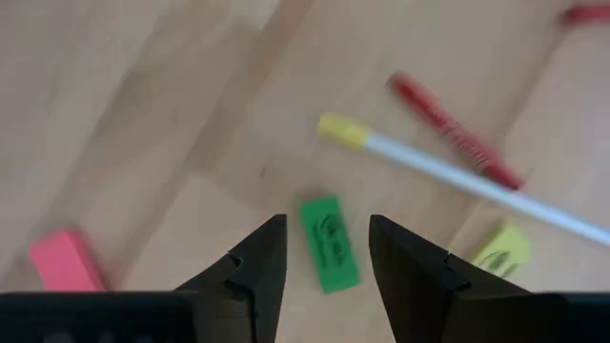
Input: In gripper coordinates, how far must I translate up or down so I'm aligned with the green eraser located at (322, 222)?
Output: 2.1 centimeters down
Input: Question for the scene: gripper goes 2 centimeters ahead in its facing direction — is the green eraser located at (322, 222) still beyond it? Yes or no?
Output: yes
